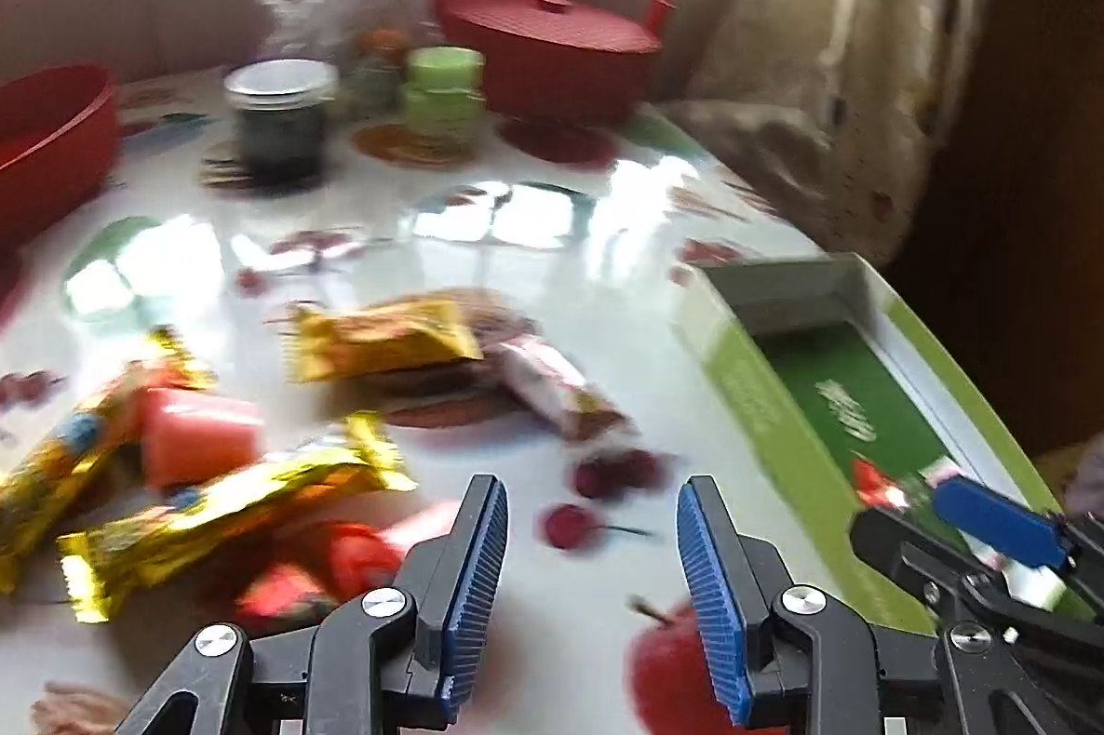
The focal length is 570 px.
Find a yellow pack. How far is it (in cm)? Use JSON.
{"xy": [383, 338], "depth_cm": 22.5}
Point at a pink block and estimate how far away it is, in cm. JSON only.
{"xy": [206, 435], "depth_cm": 16.1}
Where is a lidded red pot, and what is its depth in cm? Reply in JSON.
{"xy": [555, 49], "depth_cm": 41.2}
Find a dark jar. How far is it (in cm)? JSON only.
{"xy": [280, 119], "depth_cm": 29.8}
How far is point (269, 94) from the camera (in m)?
0.279
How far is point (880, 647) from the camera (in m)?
0.070
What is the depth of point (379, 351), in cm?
22.7
